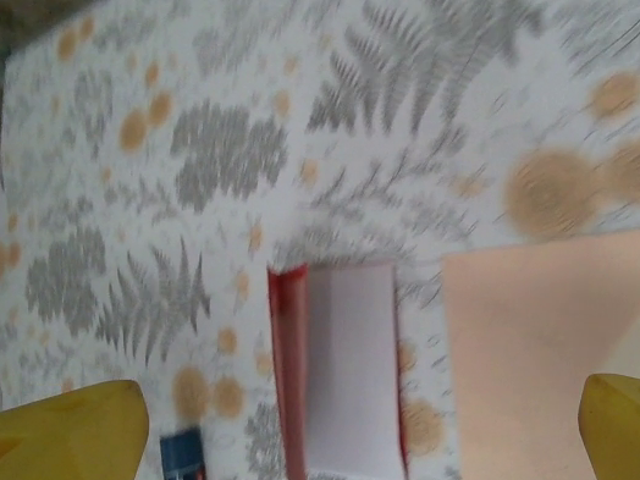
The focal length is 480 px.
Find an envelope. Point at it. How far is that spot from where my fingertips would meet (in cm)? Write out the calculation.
Where the fingertips would meet: pixel (363, 401), depth ≈ 9.3 cm
Envelope: pixel (334, 324), depth ≈ 29.7 cm
Forward = object depth - fingertip depth = 29.7 - 9.3 = 20.4 cm
Right of the fingertips ≈ -1.6 cm
Down from the fingertips ≈ 2.9 cm
Straight-line distance = √(forward² + right² + down²) = √(20.4² + (-1.6)² + 2.9²) = 20.7 cm
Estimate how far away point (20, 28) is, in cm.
60.9
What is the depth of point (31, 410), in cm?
7.7
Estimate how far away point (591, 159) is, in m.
0.228
